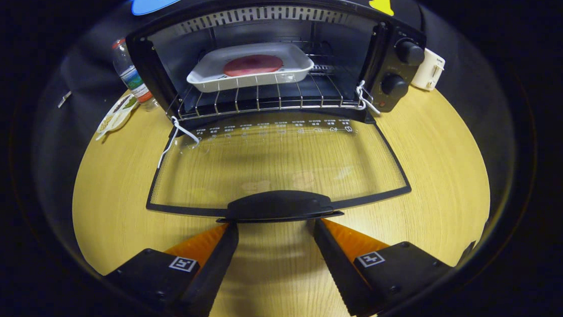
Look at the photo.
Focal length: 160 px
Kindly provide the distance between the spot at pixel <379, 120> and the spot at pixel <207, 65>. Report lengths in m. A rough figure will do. 0.29
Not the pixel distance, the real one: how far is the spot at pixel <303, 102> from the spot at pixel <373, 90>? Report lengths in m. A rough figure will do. 0.10
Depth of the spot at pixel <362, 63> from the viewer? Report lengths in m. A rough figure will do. 0.16
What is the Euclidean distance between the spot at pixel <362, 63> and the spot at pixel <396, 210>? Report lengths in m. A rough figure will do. 0.22
